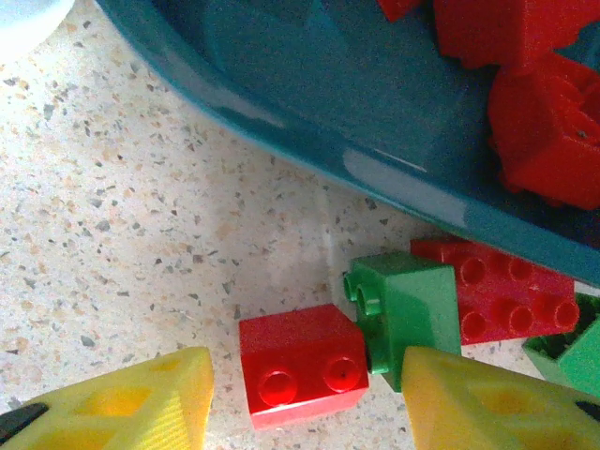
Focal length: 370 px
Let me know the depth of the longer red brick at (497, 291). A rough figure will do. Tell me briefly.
The camera is 11 cm from the longer red brick at (497, 291).
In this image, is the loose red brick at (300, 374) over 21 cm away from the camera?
No.
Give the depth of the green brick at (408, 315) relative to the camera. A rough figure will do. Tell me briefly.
It's about 9 cm away.
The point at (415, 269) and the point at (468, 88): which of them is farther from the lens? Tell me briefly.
The point at (468, 88), by depth.
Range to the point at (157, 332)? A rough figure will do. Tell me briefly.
That's 11 cm.
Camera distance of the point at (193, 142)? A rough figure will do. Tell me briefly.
Roughly 11 cm.
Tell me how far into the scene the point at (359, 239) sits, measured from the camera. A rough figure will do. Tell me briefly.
Depth: 12 cm.
